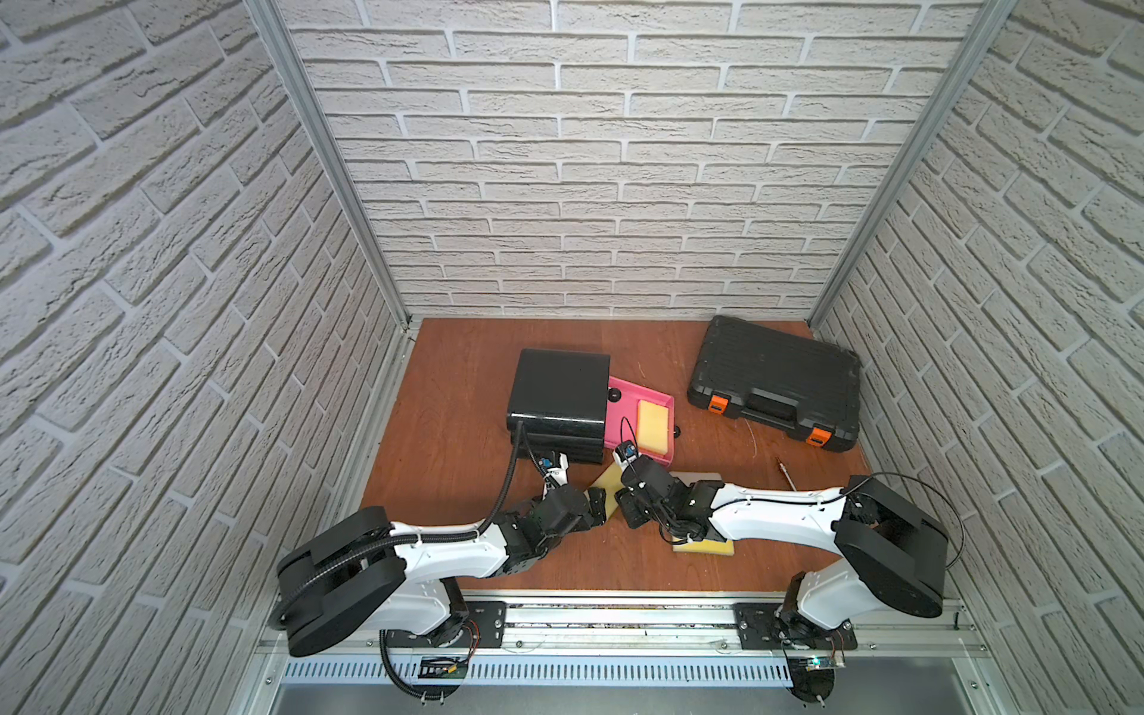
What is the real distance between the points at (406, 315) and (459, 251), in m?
0.282
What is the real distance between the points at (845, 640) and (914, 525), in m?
0.419
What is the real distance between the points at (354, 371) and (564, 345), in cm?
52.2
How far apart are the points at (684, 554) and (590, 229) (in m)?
0.758
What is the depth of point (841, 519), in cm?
47.2
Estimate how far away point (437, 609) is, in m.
0.611
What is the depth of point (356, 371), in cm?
103.4
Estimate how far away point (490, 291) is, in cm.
120.0
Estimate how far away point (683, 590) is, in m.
0.796
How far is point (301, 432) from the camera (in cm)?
83.6
